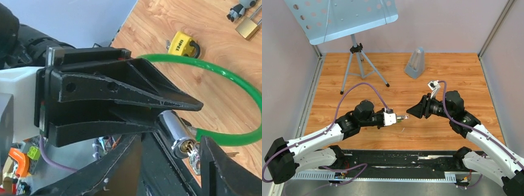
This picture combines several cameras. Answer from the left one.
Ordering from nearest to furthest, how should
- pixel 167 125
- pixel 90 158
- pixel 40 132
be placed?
pixel 167 125
pixel 40 132
pixel 90 158

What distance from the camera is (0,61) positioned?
250mm

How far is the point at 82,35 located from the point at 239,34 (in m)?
0.496

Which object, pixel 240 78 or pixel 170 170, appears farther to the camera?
pixel 170 170

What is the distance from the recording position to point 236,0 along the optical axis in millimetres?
427

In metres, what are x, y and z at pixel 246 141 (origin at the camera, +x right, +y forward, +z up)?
(0.134, 0.283, -0.050)

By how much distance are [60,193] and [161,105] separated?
0.512 feet

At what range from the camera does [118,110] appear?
230 mm

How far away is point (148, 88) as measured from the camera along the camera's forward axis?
0.237m

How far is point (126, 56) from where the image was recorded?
258 millimetres

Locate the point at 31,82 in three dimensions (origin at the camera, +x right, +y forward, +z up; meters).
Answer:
(-0.071, 0.206, 0.011)

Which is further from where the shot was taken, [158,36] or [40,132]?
[158,36]

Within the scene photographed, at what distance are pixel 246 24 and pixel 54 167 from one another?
642 millimetres

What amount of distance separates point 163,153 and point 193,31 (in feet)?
0.771

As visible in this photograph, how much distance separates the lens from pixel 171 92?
0.779 ft

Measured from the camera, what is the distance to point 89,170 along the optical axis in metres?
0.096

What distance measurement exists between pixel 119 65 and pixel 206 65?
0.209 m

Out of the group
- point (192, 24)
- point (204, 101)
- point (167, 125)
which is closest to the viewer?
point (167, 125)

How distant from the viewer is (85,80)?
0.201 m

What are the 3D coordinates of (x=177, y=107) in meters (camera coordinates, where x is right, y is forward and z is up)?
(0.041, 0.223, -0.008)

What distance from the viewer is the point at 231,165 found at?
0.293ft

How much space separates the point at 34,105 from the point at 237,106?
0.275 meters

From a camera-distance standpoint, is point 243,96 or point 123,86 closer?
point 123,86
